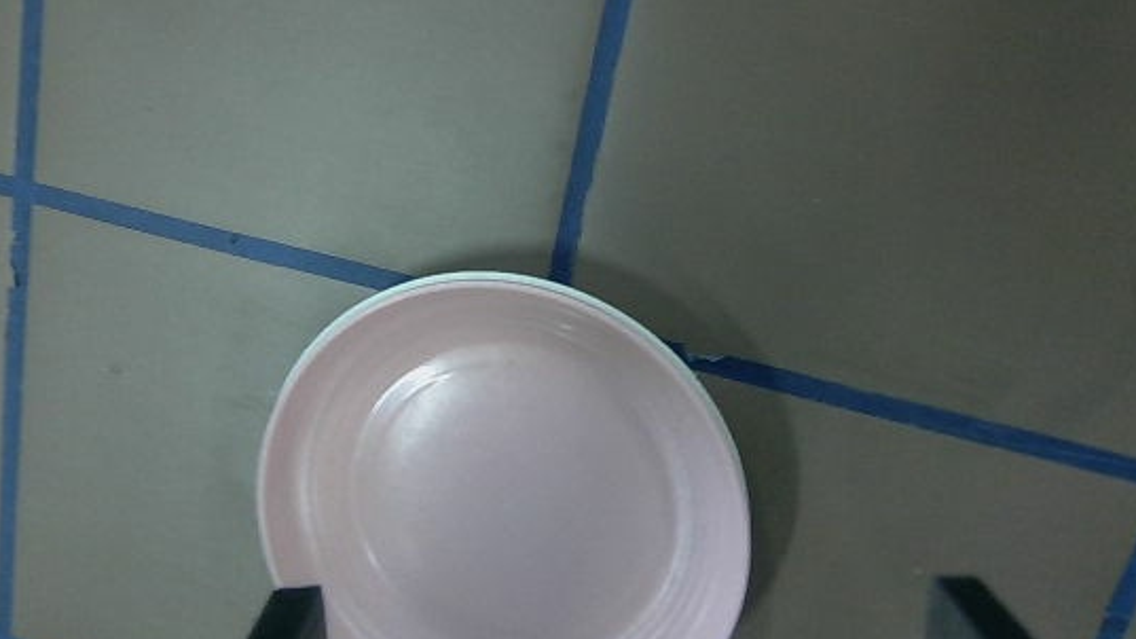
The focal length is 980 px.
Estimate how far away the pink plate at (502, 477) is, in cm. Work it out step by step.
Actual size ≈ 20.1 cm
Edge pixels: (261, 515), (747, 515)
Apparent size = 747 - 261 = 486 px
Distance from the camera = focal length * actual size / apparent size = 980 * 20.1 / 486 = 40.5 cm
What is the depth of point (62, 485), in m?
0.470
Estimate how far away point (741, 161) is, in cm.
37.6
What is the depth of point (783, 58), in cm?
36.4
